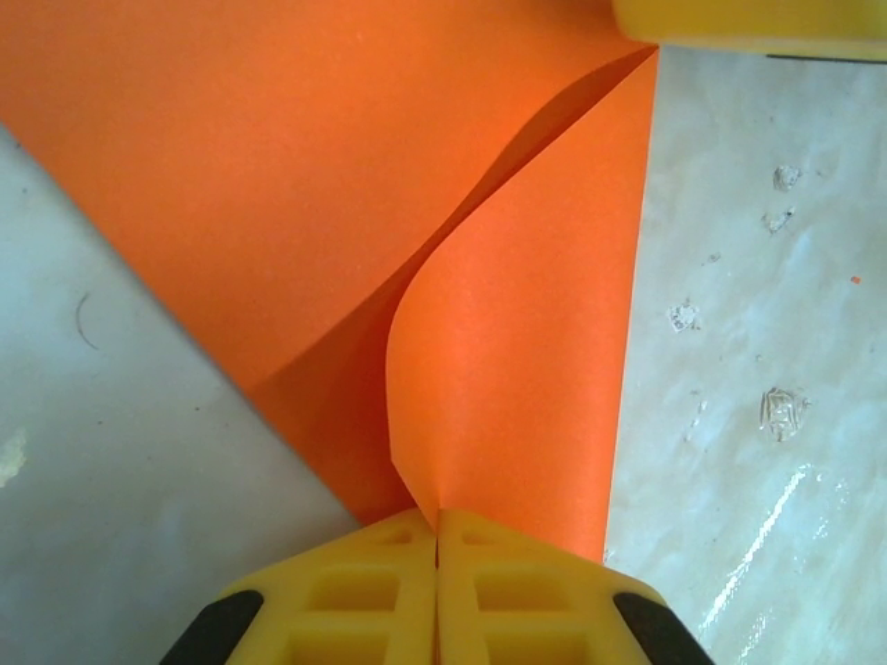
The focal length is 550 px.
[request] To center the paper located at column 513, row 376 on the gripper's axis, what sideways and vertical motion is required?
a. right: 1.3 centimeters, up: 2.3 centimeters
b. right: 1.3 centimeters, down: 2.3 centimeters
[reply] a
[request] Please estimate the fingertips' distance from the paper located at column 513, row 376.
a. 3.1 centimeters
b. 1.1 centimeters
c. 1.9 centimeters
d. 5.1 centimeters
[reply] a
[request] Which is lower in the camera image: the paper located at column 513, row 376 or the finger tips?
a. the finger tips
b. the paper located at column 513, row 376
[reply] a
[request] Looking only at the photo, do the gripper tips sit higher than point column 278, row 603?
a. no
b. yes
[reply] b
